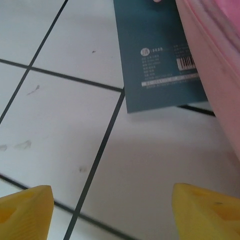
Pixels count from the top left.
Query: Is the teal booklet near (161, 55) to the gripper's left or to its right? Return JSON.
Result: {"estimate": "right"}
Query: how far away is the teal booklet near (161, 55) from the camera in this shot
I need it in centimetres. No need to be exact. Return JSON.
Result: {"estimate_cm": 16}
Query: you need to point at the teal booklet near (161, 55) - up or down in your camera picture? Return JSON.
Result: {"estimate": "up"}
